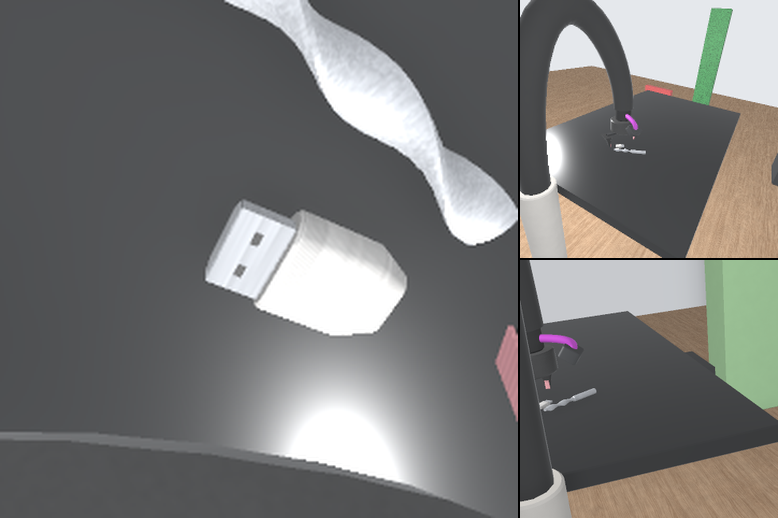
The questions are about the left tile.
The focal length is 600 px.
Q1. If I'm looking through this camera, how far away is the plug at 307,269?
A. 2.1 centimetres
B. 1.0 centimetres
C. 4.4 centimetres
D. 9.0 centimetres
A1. D.

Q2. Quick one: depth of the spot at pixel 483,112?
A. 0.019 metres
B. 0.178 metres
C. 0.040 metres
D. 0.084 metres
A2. D.

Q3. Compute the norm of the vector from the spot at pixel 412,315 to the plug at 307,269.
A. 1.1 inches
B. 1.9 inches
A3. A.

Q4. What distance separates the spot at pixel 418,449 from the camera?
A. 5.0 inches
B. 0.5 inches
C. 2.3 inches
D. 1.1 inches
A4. A.

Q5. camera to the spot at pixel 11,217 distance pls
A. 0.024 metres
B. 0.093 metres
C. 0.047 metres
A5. B.

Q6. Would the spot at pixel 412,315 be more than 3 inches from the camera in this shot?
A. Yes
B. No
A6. A.

